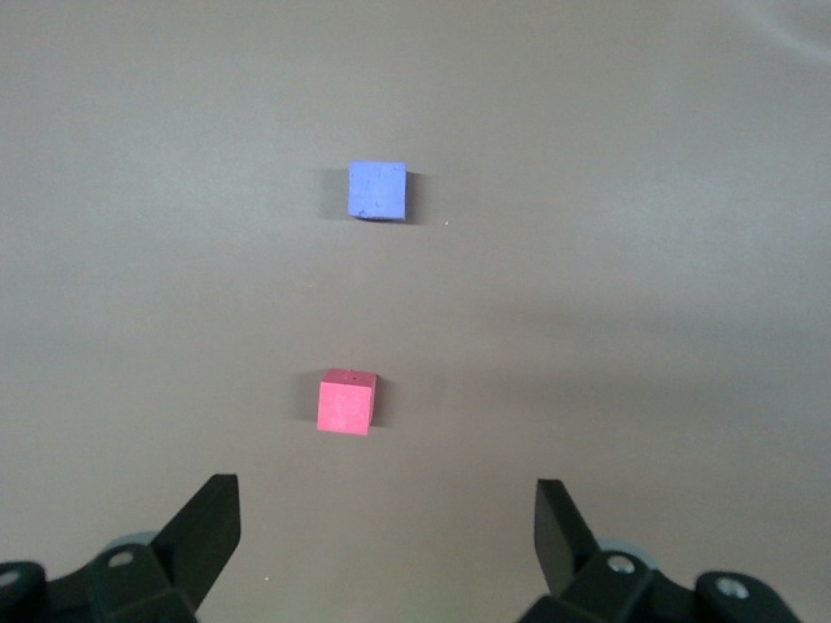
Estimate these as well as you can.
> What's the left-right separation from the fingertips to the block at (347, 390)?
a: right by 7.4 cm b: left by 7.4 cm
b: left by 7.4 cm
> What planar move lines the claw up with the purple-blue cube at (377, 182), no forward motion?
a: right by 3.6 cm, down by 17.4 cm b: left by 3.6 cm, up by 17.4 cm c: left by 3.6 cm, down by 17.4 cm d: right by 3.6 cm, up by 17.4 cm
b: left by 3.6 cm, up by 17.4 cm
> Along the gripper's pointing direction, how far is the fingertip plane from the block at (347, 390)?
a: 58.7 cm b: 41.5 cm c: 83.0 cm d: 29.3 cm
b: 41.5 cm
> Still short of the purple-blue cube at (377, 182) after the jaws advance 60 cm straight ahead?
a: Yes b: No
b: No
